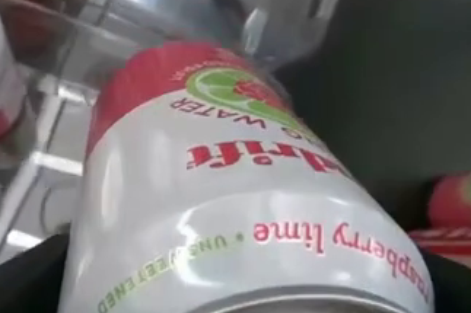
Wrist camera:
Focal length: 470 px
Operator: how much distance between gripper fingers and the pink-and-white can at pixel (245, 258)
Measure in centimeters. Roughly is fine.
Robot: 5 centimeters
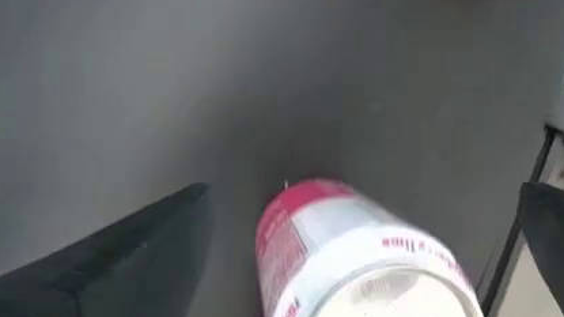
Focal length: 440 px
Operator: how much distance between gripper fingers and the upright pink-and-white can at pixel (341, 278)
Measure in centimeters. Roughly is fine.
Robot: 3 centimeters
